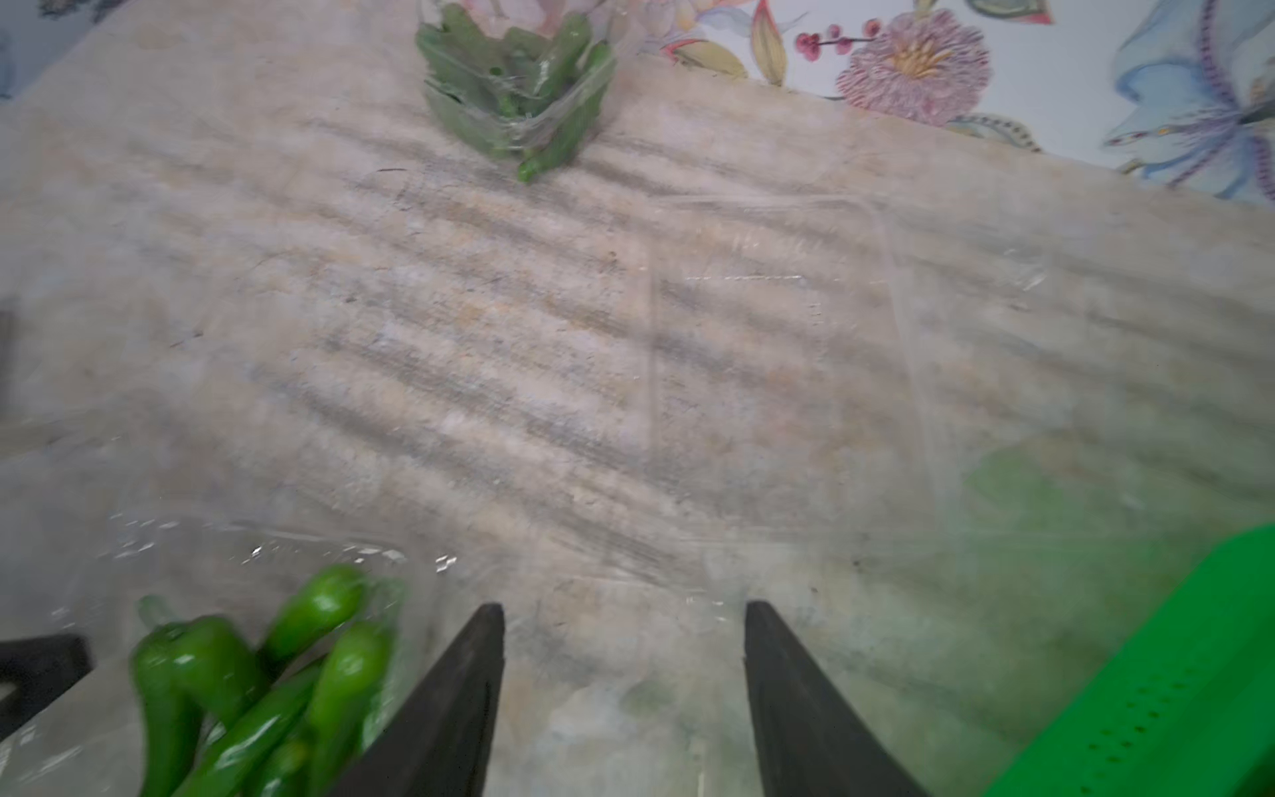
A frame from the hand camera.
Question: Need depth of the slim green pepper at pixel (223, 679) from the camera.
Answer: 0.179 meters

